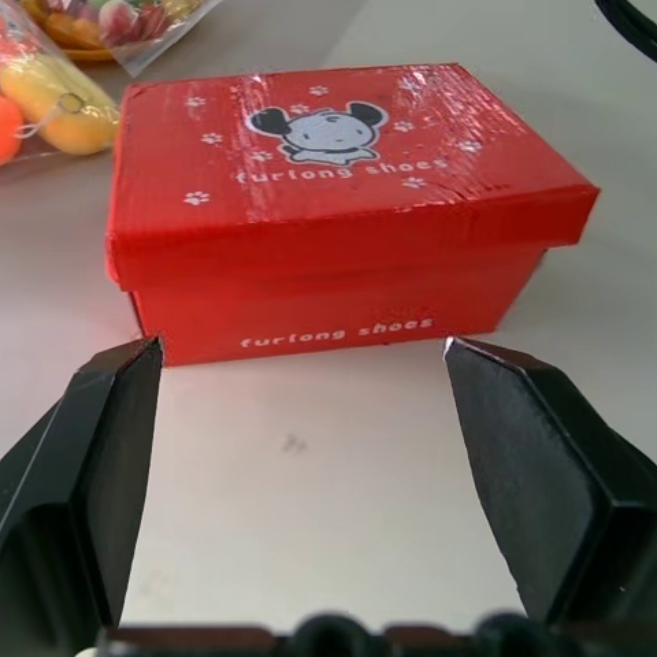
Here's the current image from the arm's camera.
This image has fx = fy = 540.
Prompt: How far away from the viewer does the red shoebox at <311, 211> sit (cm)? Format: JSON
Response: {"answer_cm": 20.6}

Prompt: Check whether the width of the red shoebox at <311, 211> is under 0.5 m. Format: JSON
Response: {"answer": true}

